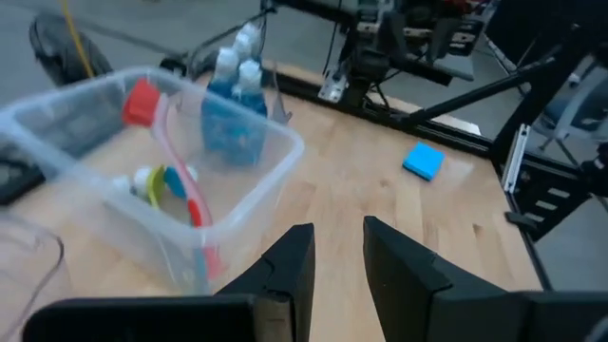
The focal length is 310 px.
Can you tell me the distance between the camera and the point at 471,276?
0.064m

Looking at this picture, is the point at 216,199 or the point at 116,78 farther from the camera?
the point at 216,199

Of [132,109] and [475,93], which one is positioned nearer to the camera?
[132,109]

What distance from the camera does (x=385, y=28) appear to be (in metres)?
0.439

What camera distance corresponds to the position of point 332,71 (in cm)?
82.4

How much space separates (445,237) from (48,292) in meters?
0.521

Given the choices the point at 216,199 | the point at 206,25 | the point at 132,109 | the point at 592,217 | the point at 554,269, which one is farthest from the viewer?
the point at 206,25

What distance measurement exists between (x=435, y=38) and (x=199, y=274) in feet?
1.390

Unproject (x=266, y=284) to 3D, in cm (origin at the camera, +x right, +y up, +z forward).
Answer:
(-0.8, -2.2, 6.2)

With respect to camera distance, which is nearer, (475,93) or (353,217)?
(353,217)

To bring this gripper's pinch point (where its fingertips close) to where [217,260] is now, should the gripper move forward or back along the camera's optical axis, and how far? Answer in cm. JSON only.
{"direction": "forward", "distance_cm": 19.7}

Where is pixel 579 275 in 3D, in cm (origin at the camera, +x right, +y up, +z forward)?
(156.8, -58.0, 175.2)

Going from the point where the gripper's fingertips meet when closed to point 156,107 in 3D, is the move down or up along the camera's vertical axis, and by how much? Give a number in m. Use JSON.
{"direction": "up", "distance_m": 0.101}

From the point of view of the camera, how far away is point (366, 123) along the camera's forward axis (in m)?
0.726

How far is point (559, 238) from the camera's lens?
1960mm

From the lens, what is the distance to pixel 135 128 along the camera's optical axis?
532mm

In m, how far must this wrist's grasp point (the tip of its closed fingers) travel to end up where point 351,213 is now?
0.389

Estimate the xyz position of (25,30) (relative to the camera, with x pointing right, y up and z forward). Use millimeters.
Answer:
(-2285, 1165, 2480)

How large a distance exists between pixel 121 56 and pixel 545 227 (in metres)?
2.970

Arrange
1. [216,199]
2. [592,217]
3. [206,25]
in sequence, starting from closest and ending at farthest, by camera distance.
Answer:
[216,199] < [592,217] < [206,25]

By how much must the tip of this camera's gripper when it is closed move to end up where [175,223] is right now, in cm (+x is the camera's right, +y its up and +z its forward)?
(-10.9, -1.8, 12.1)

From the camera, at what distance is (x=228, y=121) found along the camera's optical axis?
0.398 meters

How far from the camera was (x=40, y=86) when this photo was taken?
6.458 ft

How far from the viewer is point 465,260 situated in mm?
468

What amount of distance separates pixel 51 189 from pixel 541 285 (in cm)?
71.5

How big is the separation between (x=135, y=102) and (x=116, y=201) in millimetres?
168

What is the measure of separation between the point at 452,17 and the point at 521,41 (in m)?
4.733
